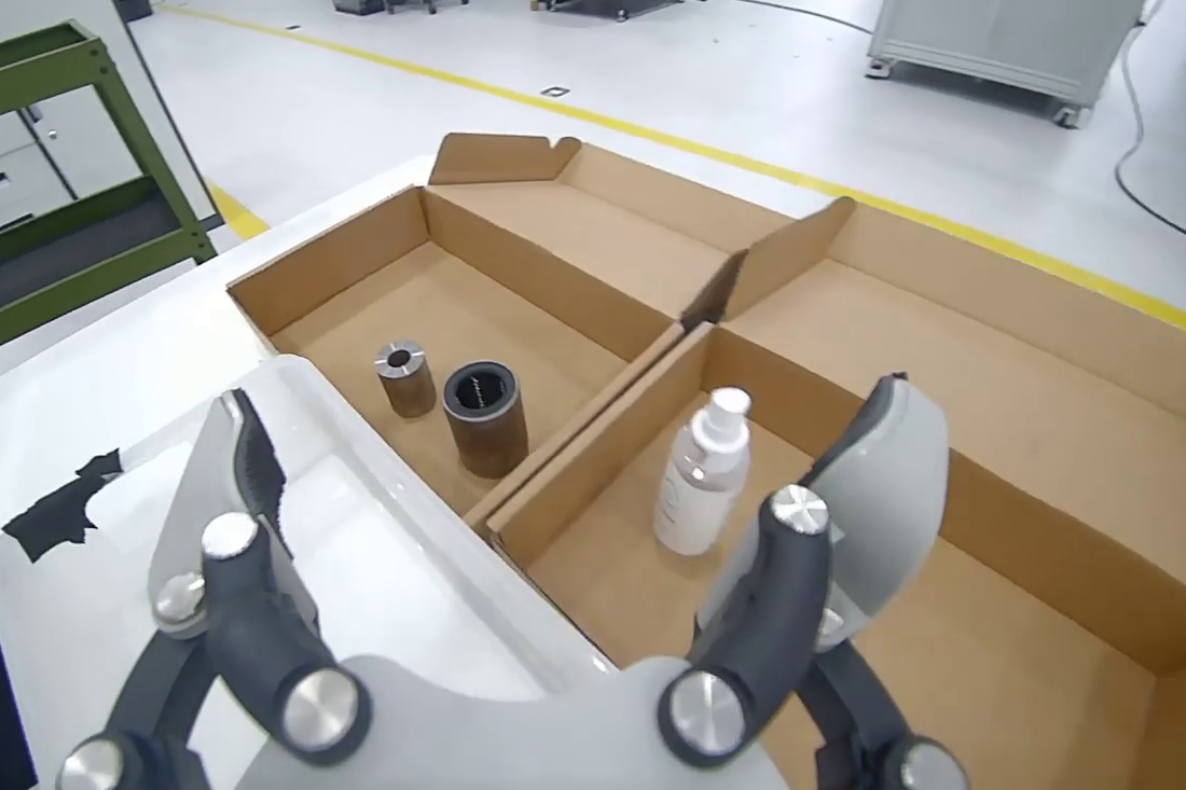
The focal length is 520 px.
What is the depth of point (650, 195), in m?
0.59
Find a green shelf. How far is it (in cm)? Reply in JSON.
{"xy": [24, 84], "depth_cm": 67.8}
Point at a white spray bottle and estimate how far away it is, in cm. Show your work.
Pixel: (700, 484)
Opposite edges: (667, 461), (745, 481)
Size in pixels = √((745 − 667)² + (481 − 461)²) = 81 px
Actual size ≈ 4.0 cm
Distance = focal length × actual size / size in pixels = 520 × 4.0 / 81 = 25.7 cm
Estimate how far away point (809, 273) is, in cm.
44.1
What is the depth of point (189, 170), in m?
1.73
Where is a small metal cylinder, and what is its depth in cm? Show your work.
Pixel: (405, 376)
Opposite edges: (395, 346), (419, 417)
Size in pixels = √((419 − 395)² + (417 − 346)²) = 75 px
Actual size ≈ 5.8 cm
Distance = focal length × actual size / size in pixels = 520 × 5.8 / 75 = 40.2 cm
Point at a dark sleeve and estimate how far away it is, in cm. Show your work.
Pixel: (484, 417)
Opposite edges: (451, 430), (523, 409)
Size in pixels = √((523 − 451)² + (430 − 409)²) = 75 px
Actual size ≈ 4.8 cm
Distance = focal length × actual size / size in pixels = 520 × 4.8 / 75 = 33.3 cm
